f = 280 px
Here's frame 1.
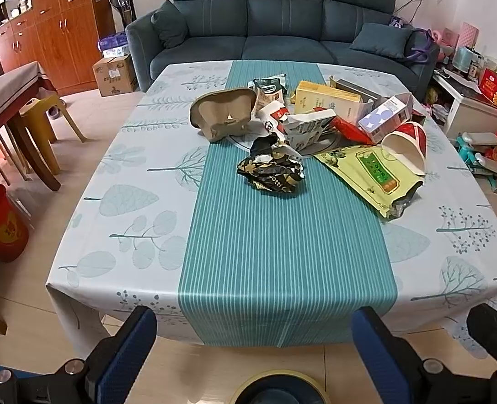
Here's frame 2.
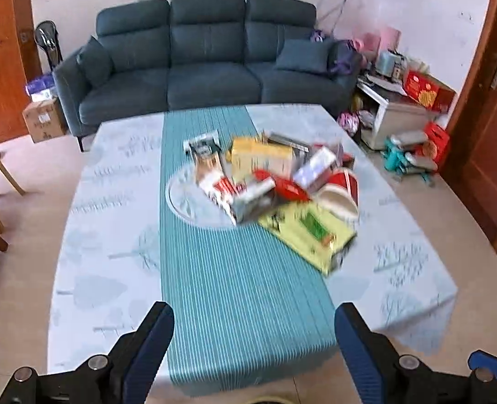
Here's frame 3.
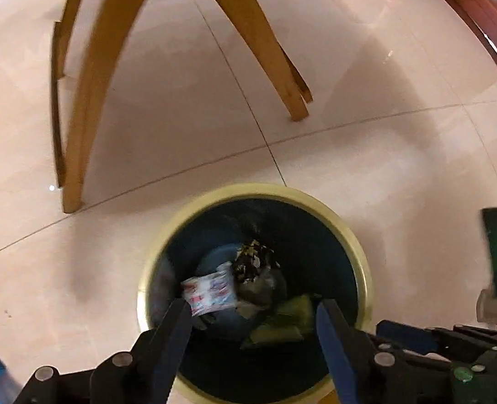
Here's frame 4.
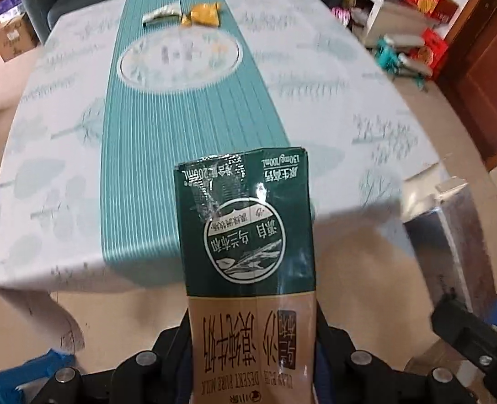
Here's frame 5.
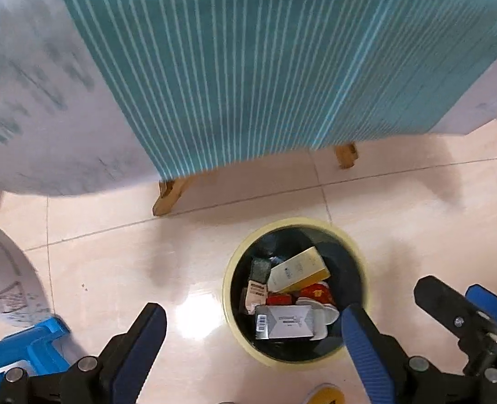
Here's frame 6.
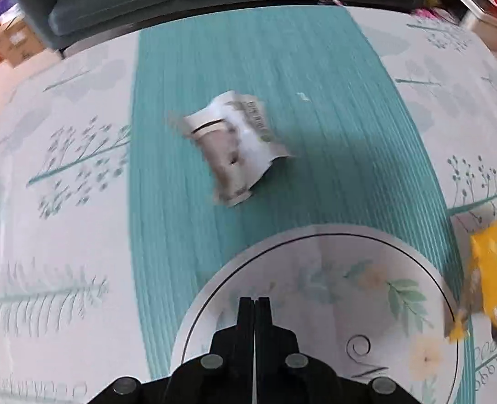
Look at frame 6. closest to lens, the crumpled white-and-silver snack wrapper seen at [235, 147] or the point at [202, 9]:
crumpled white-and-silver snack wrapper seen at [235, 147]
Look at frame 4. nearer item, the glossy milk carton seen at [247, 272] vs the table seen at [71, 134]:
glossy milk carton
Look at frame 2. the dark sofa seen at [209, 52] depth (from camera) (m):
2.048
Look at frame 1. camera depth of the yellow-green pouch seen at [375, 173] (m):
0.362
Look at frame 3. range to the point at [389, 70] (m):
0.740
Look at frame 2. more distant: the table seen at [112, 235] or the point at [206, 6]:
point at [206, 6]
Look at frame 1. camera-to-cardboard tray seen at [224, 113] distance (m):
0.387
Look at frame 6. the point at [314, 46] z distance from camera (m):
0.230
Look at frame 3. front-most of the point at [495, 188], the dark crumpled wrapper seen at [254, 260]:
dark crumpled wrapper seen at [254, 260]
